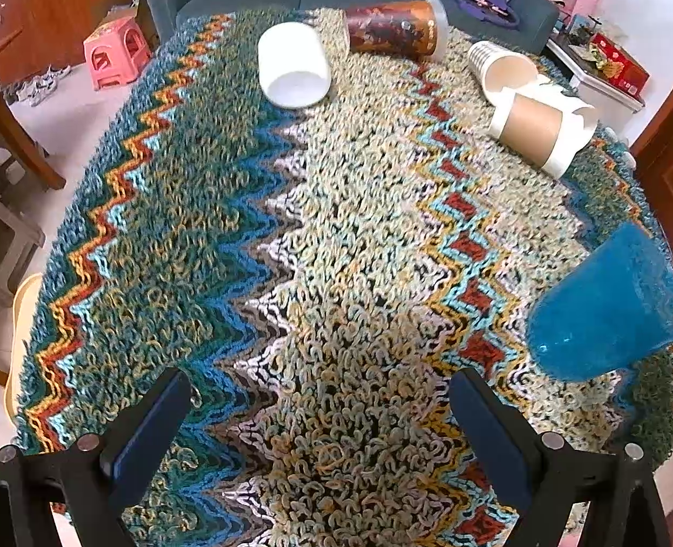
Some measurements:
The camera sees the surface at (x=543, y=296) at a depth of 214 mm.
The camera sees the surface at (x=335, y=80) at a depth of 303 mm.
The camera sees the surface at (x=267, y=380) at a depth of 174 mm.
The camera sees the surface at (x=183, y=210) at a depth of 219 mm.
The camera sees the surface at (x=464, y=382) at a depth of 101 mm.
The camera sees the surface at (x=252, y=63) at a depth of 311 mm.
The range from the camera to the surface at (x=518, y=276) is 220 mm.
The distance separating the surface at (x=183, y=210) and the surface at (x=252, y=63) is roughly 213 mm.
